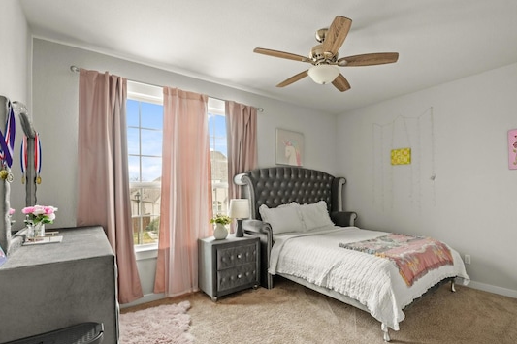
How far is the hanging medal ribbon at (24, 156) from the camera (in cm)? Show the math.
Opposite edges: (23, 135), (23, 183)
Physical size ≈ 33.9 cm
Size in the image = 183 - 135 = 48 px
Focal length ≈ 280 px
Depth = focal length · physical size / size in the image = 280 · 33.9 / 48 = 197.8 cm
